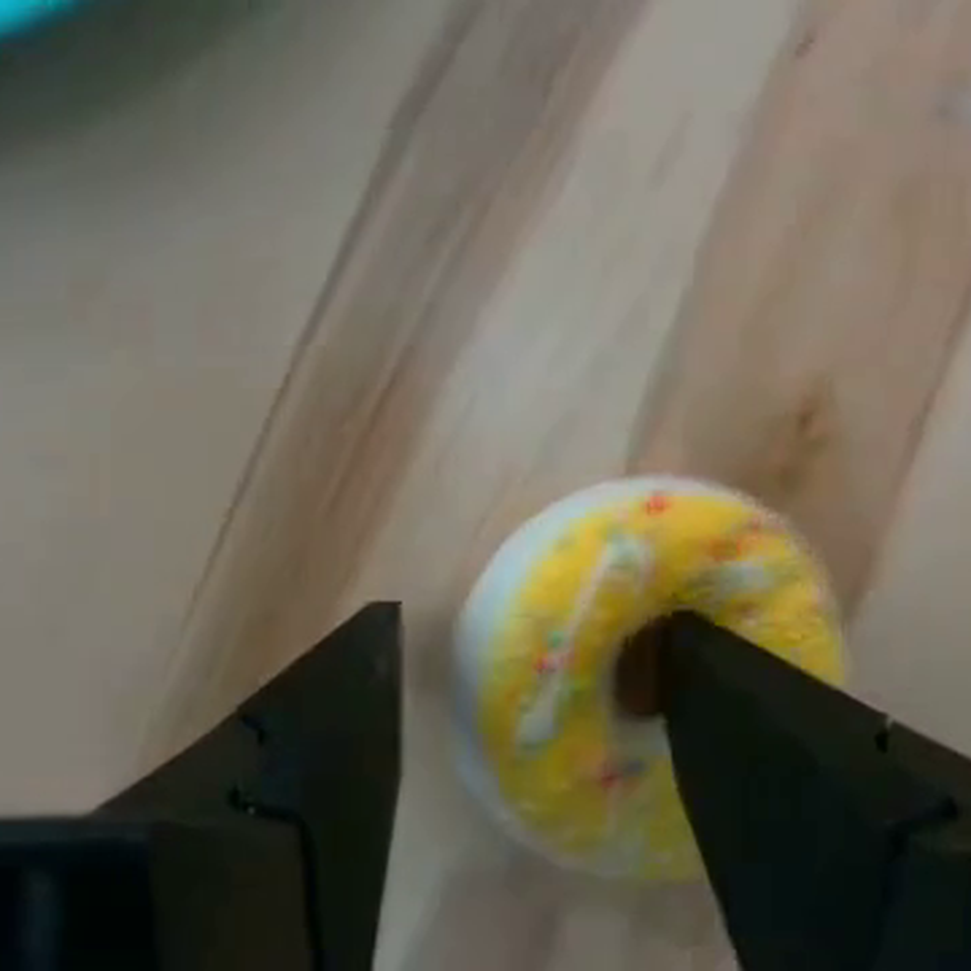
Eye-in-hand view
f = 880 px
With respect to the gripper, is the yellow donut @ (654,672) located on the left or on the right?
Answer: right
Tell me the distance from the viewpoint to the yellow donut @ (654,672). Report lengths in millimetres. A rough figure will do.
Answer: 106 mm
